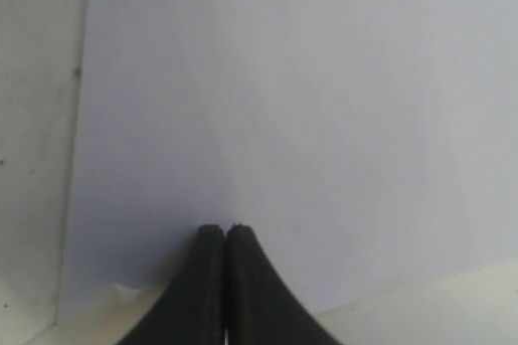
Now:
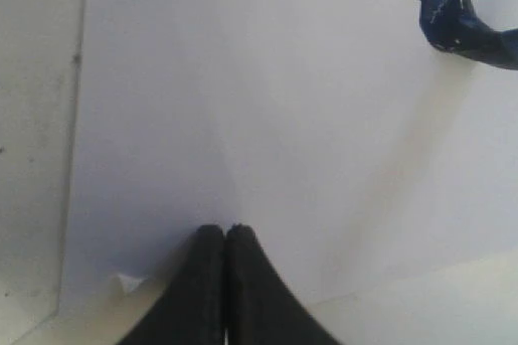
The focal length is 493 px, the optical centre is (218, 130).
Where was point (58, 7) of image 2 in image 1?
[59, 21]
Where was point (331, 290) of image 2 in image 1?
[329, 300]
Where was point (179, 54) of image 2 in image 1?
[178, 67]
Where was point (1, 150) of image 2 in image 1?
[2, 162]
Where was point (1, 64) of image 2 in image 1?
[2, 78]
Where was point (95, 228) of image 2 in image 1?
[94, 239]
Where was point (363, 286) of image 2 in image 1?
[361, 296]
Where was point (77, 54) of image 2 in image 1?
[78, 68]
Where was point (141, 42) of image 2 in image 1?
[140, 55]
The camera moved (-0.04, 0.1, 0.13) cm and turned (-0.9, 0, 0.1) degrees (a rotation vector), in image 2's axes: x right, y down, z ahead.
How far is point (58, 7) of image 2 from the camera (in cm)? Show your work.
Match in image 1: (59, 21)
Lens distortion: small
Without the rotation = (59, 21) rotated by (0.9, 0, -0.1) degrees = (58, 13)
Disparity in y = 13 − 7 = 6 px, too small to triangulate
Depth by eye ≈ 9.8 cm
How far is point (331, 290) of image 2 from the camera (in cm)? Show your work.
Match in image 1: (329, 300)
Lens distortion: small
Without the rotation = (329, 300) rotated by (0.9, 0, -0.1) degrees = (329, 291)
Disparity in x = 329 − 331 = -2 px, too small to triangulate
Depth by eye ≈ 15.9 cm
